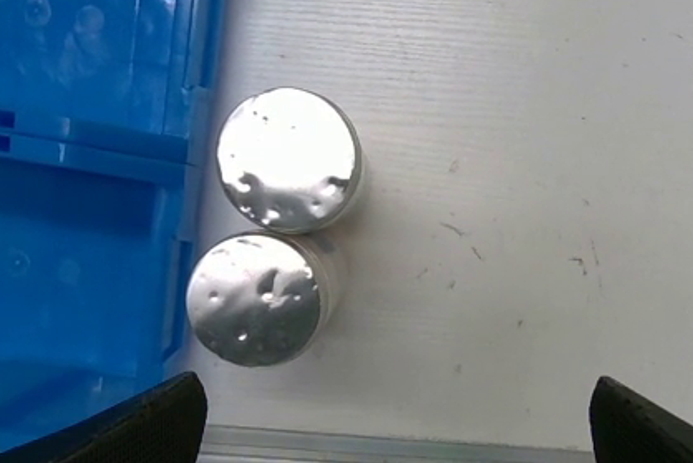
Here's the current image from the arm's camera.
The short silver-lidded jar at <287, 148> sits 26 cm from the camera.
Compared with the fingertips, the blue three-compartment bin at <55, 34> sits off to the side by 22 cm left.
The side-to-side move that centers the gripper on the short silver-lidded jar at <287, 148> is 5 cm left.
